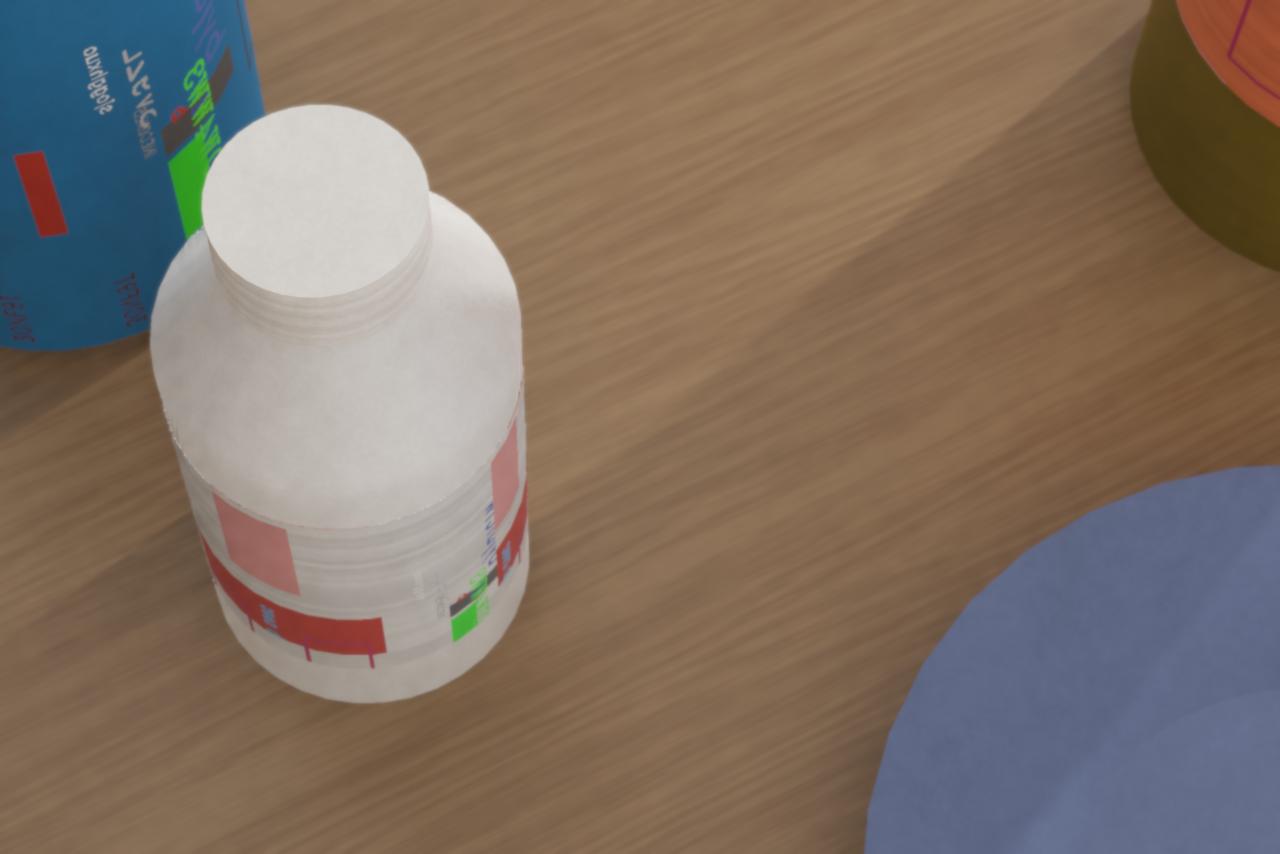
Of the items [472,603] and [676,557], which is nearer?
[472,603]

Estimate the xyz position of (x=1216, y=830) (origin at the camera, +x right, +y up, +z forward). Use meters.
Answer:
(0.092, -0.065, 0.441)

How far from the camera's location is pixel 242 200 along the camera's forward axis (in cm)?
36.3

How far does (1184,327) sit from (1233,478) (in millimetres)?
44

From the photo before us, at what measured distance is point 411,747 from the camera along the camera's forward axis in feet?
1.47

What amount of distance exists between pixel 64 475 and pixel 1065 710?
173 mm

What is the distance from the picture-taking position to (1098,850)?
1.439ft

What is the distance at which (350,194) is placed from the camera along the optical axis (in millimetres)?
364

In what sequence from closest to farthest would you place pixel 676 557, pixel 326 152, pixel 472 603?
1. pixel 326 152
2. pixel 472 603
3. pixel 676 557

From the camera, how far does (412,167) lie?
36.6cm

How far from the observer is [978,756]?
1.426 ft

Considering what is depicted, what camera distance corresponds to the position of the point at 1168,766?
445mm

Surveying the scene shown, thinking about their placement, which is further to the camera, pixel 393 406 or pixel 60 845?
pixel 60 845

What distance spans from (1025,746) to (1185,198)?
4.49 inches

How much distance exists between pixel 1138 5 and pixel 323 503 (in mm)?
214

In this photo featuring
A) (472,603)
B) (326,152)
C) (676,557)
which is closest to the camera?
(326,152)

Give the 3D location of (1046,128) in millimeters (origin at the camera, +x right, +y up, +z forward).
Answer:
(75, 55, 506)

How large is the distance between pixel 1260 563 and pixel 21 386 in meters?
0.21

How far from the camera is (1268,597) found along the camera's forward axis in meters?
0.45

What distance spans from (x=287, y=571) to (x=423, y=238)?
0.225ft

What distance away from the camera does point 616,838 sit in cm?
44.2

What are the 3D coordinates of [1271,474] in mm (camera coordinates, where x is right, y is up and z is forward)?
(104, -8, 452)

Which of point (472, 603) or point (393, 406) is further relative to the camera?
point (472, 603)
